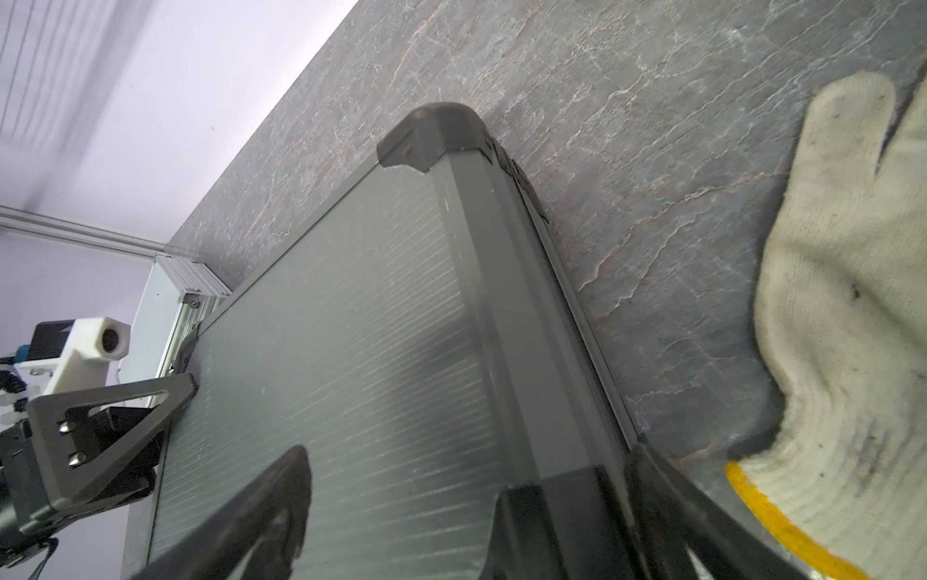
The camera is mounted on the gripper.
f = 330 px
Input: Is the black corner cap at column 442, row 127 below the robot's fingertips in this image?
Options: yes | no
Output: no
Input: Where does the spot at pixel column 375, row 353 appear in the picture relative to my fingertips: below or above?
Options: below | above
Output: above
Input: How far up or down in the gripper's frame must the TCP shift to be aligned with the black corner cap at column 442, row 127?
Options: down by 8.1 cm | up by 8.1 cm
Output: up by 8.1 cm
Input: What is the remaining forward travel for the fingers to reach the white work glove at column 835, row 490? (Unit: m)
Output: 0.013 m
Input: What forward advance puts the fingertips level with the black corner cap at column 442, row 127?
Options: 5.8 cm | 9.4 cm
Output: 9.4 cm
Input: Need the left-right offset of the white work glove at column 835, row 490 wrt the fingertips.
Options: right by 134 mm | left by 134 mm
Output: right by 134 mm
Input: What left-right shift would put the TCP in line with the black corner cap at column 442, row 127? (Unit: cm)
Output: left by 1.2 cm
